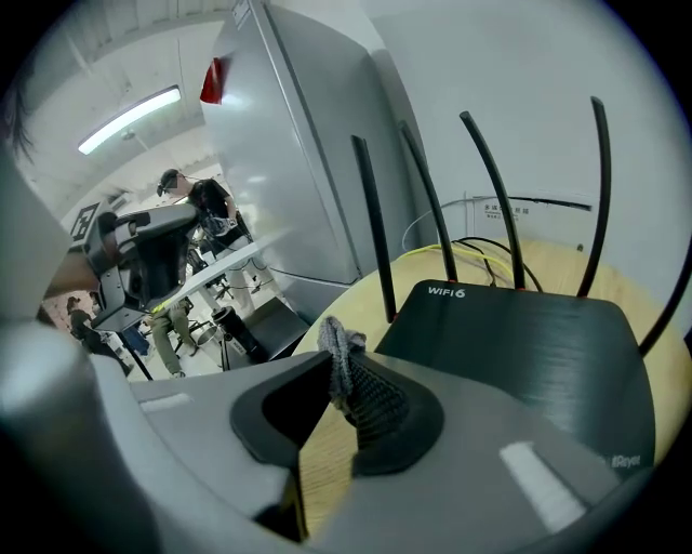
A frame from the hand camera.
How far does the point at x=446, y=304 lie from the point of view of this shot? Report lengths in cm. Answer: About 13.5 centimetres
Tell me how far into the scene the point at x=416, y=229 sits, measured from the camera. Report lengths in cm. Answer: About 63.7 centimetres
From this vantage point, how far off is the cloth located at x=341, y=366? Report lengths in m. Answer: About 0.096 metres
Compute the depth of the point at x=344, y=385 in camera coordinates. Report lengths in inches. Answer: About 3.6 inches
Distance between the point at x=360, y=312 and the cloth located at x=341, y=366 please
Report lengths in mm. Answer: About 132 millimetres
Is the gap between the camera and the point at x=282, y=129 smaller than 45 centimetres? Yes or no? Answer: Yes
